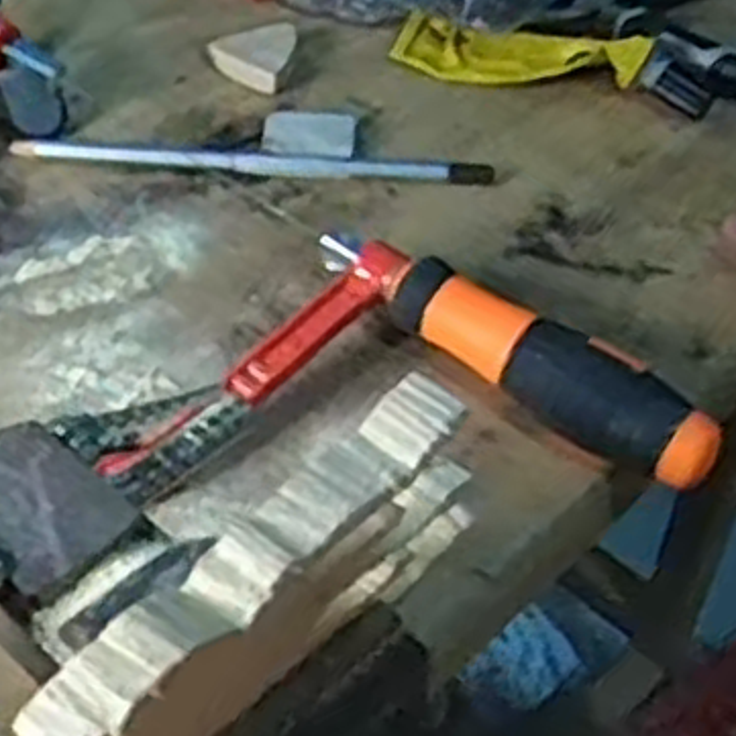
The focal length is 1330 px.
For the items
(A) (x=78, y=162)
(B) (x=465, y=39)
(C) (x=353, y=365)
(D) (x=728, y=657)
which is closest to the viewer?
(C) (x=353, y=365)

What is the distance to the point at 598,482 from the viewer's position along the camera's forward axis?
0.385 meters

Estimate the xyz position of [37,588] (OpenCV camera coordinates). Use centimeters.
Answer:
(-6.6, 4.4, 27.0)

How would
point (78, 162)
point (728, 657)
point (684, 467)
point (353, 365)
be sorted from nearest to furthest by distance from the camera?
point (684, 467) → point (353, 365) → point (78, 162) → point (728, 657)

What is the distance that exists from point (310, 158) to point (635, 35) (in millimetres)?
141

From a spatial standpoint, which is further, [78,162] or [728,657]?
[728,657]

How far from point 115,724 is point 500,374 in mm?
219

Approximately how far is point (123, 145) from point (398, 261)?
12.5cm

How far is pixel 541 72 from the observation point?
20.57 inches

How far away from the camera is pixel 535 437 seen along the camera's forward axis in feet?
1.294

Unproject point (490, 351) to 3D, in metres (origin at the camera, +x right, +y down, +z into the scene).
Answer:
(0.037, -0.005, 0.396)

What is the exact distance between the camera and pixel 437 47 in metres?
0.529

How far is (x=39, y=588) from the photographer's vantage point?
10.61 inches

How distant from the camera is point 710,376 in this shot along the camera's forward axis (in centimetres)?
42.2

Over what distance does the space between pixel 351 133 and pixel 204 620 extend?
0.307 m

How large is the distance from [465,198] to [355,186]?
3.9cm

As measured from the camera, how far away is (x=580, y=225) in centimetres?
46.4

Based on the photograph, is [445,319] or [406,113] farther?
[406,113]

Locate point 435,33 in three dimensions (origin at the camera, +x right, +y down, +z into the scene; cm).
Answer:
(2.7, -13.4, 53.2)

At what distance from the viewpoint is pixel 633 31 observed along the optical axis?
1.733 ft

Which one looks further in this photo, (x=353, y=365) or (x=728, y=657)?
(x=728, y=657)

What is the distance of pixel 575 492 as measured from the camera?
384 millimetres

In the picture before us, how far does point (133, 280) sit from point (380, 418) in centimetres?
23.0
